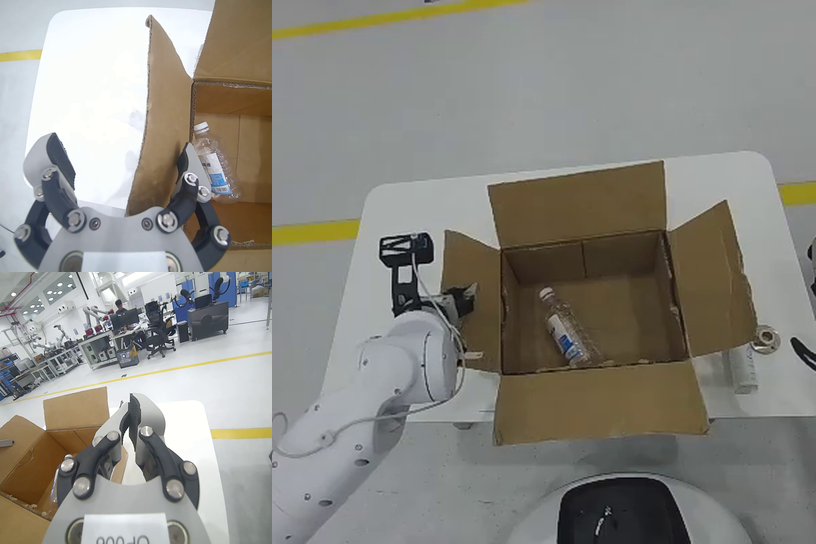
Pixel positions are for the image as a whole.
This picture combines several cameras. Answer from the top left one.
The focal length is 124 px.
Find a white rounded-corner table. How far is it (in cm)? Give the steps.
Location: (85, 77)
Edge pixels: (88, 201), (132, 7)
Span in pixels = √((132 - 88)² + (201 - 7)²) = 199 px
Physical span ≈ 59.2 cm
Distance from the camera = focal length · physical span / span in pixels = 124 · 59.2 / 199 = 36.9 cm
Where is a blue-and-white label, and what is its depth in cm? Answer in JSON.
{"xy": [209, 165], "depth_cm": 25.6}
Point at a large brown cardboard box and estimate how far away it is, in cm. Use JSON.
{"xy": [245, 38], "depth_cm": 12.4}
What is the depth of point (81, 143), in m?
0.354
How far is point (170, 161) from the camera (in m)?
0.111
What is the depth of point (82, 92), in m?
0.359
